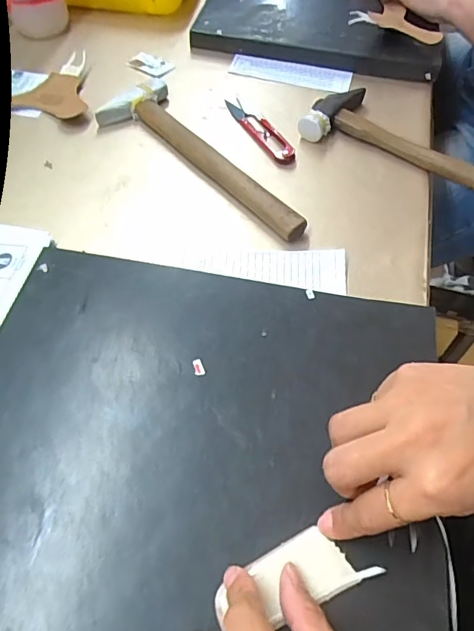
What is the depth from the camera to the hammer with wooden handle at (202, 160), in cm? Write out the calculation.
Edges: (105, 104), (307, 227)
Real size across the view ≈ 22.6 cm
Size in pixels = √((307 - 105)² + (227 - 104)²) = 237 px
Focal length ≈ 480 px
Distance from the camera = focal length · real size / size in pixels = 480 · 22.6 / 237 = 45.8 cm
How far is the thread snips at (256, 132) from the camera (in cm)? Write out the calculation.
Edges: (225, 99), (288, 165)
Real size across the view ≈ 9.5 cm
Size in pixels = √((288 - 225)² + (165 - 99)²) = 91 px
Distance from the camera = focal length · real size / size in pixels = 480 · 9.5 / 91 = 50.1 cm
